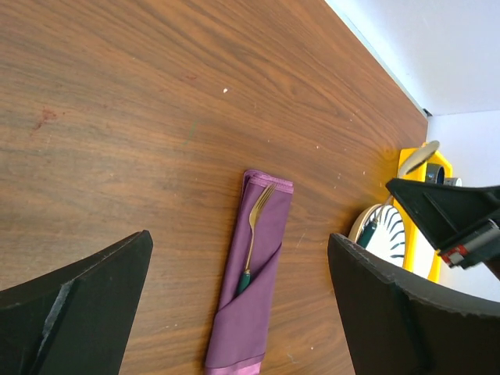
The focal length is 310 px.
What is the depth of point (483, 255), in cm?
24.5
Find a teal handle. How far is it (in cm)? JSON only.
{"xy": [244, 283], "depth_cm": 35.5}
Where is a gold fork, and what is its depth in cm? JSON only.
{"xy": [268, 191], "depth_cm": 36.4}
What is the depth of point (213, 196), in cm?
33.7
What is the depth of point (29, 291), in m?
0.08
